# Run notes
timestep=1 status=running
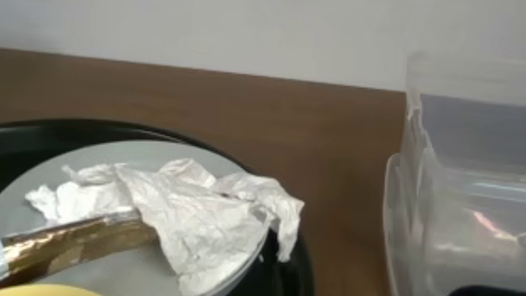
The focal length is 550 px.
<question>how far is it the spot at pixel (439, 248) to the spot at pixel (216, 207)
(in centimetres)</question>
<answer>12.7cm</answer>
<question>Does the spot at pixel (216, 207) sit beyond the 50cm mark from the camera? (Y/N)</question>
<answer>N</answer>
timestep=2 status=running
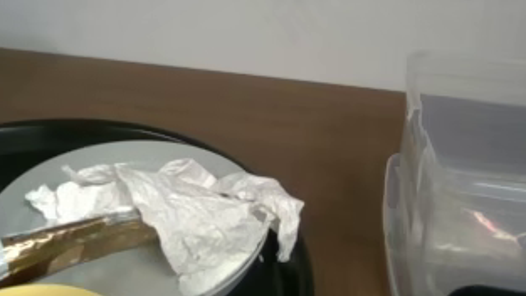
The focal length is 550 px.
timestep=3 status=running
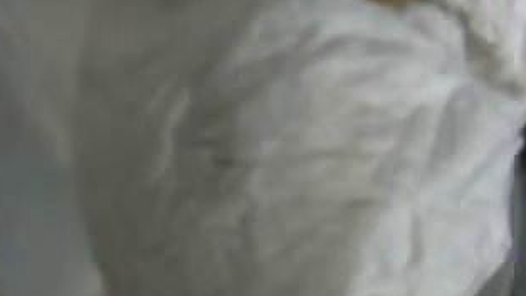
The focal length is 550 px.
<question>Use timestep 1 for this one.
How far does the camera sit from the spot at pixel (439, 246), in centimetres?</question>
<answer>29.6cm</answer>
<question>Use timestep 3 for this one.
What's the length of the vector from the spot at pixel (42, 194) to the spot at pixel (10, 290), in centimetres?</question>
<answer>3.7cm</answer>
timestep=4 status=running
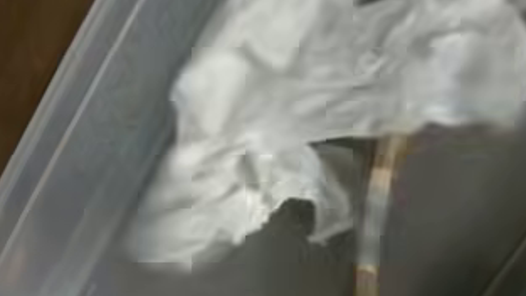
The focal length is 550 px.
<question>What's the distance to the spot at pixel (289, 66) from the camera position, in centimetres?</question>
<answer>22.8cm</answer>
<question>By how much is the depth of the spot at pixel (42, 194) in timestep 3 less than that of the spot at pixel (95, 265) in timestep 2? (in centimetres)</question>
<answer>17.5cm</answer>
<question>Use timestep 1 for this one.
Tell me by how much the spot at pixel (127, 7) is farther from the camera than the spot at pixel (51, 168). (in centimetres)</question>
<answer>22.3cm</answer>
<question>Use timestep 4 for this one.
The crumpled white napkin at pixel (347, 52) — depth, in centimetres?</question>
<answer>22.4cm</answer>
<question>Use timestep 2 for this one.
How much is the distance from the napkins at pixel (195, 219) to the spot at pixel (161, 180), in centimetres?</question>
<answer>3.9cm</answer>
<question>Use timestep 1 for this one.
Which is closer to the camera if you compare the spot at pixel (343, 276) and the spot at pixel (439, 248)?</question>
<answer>the spot at pixel (439, 248)</answer>
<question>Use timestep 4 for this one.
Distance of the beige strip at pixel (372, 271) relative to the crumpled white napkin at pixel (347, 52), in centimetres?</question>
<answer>9.6cm</answer>
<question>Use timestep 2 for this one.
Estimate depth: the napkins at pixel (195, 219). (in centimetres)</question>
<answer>31.9cm</answer>
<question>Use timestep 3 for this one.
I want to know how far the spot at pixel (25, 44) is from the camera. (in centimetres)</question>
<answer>15.4cm</answer>
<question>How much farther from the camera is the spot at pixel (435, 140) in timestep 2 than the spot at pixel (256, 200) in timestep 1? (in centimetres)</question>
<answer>10.3cm</answer>
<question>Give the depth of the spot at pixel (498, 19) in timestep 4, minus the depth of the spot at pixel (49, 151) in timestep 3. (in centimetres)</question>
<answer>4.6cm</answer>
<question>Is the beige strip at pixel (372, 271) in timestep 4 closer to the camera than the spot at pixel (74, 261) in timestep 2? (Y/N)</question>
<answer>Y</answer>
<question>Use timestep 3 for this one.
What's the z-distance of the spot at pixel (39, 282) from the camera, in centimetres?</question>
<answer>17.8cm</answer>
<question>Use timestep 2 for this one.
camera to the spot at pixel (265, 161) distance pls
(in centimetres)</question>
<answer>47.1cm</answer>
